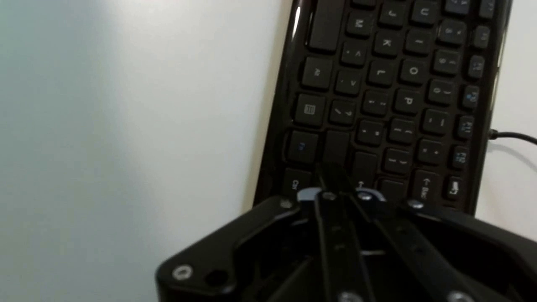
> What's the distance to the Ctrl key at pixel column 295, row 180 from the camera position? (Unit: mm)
192 mm
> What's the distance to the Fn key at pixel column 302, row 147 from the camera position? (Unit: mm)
192 mm
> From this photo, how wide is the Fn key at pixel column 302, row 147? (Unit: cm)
1.7 cm
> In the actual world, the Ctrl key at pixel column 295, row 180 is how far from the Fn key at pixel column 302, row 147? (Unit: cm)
2.1 cm
